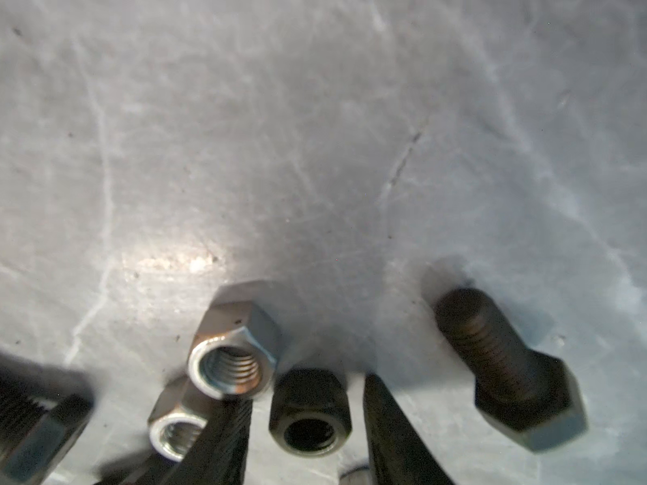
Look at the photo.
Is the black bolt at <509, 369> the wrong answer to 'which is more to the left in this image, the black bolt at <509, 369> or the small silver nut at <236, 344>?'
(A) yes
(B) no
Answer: (A)
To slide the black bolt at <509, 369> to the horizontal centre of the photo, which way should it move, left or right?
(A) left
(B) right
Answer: (A)
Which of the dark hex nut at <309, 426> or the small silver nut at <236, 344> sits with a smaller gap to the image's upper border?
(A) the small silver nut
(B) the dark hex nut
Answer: (A)
